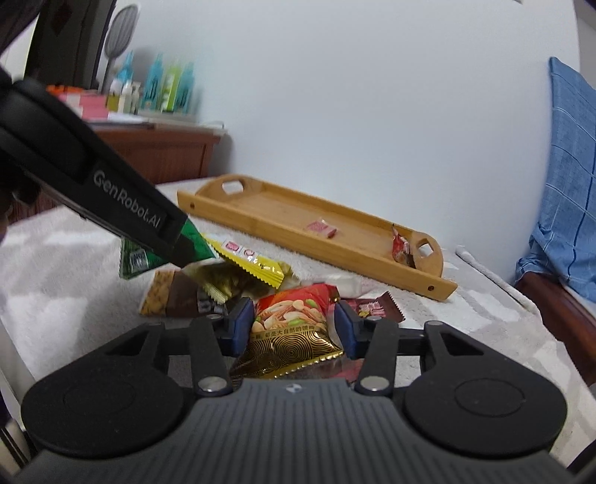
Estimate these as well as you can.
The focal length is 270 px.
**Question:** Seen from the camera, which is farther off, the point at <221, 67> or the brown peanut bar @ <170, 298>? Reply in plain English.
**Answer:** Seen from the camera, of the point at <221, 67> and the brown peanut bar @ <170, 298> the further one is the point at <221, 67>.

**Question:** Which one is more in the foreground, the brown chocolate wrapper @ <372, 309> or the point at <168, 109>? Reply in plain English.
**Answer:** In the comparison between the brown chocolate wrapper @ <372, 309> and the point at <168, 109>, the closer to the camera is the brown chocolate wrapper @ <372, 309>.

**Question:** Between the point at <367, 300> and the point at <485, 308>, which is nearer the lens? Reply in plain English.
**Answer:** For the point at <485, 308> versus the point at <367, 300>, closer to the camera is the point at <367, 300>.

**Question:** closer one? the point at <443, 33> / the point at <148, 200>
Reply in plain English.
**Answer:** Weighing the point at <443, 33> against the point at <148, 200> for camera distance, the nearer is the point at <148, 200>.

